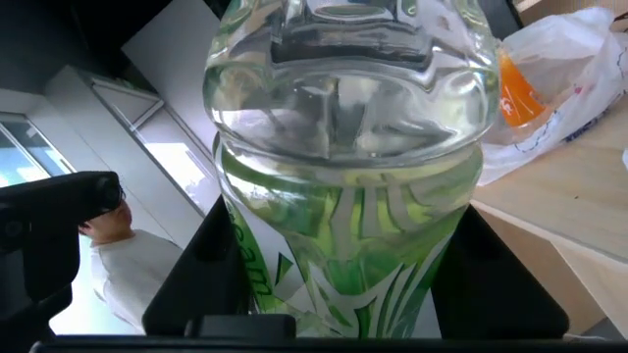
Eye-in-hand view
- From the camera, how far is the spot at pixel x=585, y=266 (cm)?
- 35.4 cm
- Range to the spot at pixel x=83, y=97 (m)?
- 2.636 m
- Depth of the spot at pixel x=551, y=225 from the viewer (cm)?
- 35.5 cm
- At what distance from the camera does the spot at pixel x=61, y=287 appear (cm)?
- 20.9 cm
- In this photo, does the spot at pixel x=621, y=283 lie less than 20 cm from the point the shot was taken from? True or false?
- false
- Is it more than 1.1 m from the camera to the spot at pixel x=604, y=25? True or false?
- false
